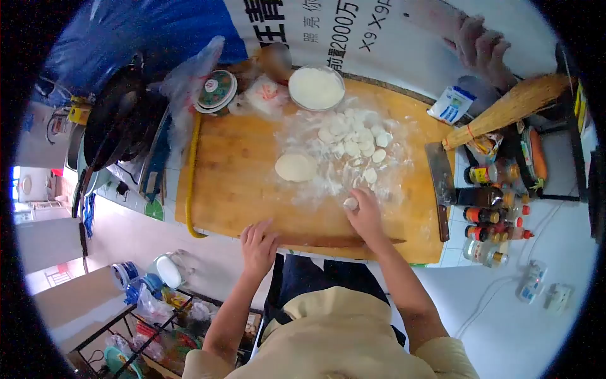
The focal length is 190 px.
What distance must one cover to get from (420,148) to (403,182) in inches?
5.12

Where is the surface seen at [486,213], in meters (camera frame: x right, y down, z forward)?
(0.613, 0.060, 0.453)

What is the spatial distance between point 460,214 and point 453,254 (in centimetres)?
15.0

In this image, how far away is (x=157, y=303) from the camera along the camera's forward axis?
0.849 meters

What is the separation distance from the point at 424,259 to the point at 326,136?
495mm

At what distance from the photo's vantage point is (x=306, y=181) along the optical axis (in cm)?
49.6

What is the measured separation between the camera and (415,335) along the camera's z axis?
25.4 centimetres

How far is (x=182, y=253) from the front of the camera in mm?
1179

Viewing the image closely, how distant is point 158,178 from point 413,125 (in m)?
0.821

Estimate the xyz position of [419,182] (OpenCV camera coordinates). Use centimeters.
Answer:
(33.3, -4.0, 51.3)

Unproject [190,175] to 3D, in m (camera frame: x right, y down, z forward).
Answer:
(-0.356, -0.061, 0.504)

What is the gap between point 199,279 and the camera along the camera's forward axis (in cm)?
120.0

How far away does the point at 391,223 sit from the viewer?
525mm

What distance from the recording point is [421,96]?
0.486 metres

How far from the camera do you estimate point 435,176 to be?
1.665 feet

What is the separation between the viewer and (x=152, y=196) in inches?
18.79

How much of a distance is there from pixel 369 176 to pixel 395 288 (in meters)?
0.293

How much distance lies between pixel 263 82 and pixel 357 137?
284mm
